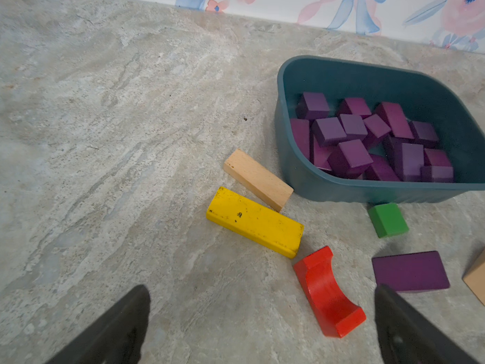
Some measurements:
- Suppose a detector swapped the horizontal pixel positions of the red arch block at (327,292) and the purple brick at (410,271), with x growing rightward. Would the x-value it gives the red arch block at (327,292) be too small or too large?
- too large
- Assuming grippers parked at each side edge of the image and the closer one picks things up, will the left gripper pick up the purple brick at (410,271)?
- no
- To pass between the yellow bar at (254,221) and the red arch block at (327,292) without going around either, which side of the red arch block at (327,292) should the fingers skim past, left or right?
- left
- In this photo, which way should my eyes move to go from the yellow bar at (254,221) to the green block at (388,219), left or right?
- right
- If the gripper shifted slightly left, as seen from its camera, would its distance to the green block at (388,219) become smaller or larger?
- larger
